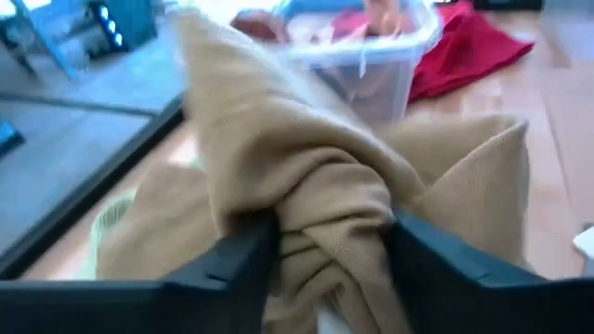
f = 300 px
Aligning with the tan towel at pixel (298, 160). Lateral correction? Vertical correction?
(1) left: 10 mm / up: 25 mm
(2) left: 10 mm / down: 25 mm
1
